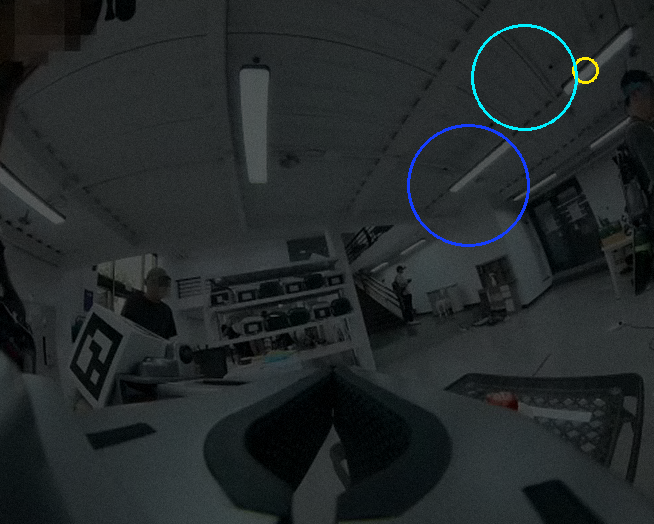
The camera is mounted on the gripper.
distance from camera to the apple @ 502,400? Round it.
1 foot
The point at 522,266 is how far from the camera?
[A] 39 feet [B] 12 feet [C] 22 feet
[B] 12 feet
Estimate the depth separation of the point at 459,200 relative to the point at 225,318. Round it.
5 feet
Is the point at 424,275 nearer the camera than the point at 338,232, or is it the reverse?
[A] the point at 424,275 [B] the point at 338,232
[B] the point at 338,232
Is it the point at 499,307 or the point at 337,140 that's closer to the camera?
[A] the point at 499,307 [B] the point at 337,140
[B] the point at 337,140
